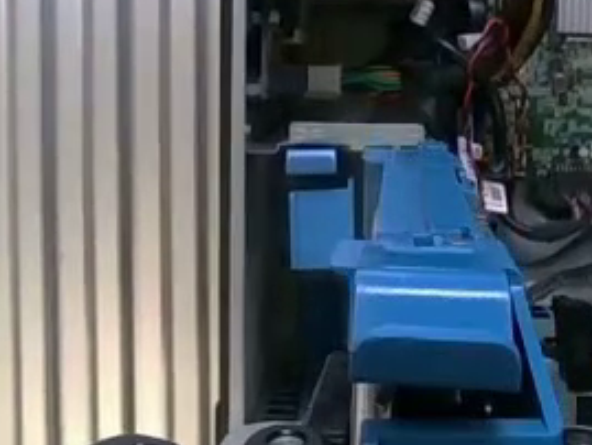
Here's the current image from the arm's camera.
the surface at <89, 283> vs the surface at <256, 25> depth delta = 6.2 inches
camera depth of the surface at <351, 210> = 11.3 inches
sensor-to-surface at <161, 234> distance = 17.4 inches
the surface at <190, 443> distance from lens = 17.9 inches
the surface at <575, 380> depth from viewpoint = 9.2 inches
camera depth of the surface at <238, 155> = 10.7 inches
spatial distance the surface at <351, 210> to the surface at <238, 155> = 1.7 inches
